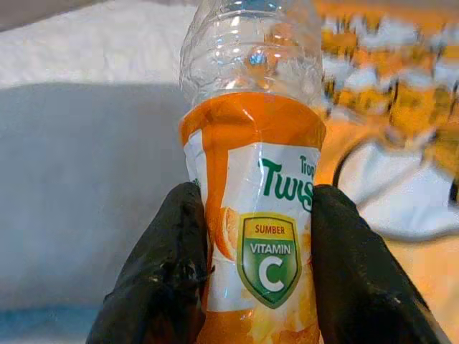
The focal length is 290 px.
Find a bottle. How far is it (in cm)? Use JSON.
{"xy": [252, 134], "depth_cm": 7.8}
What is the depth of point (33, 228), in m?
0.17
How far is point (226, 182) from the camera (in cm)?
7.8
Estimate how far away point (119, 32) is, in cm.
68.9
